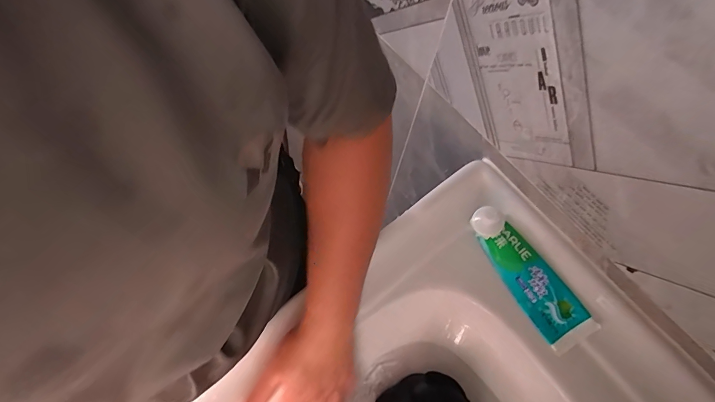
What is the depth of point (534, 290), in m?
0.411
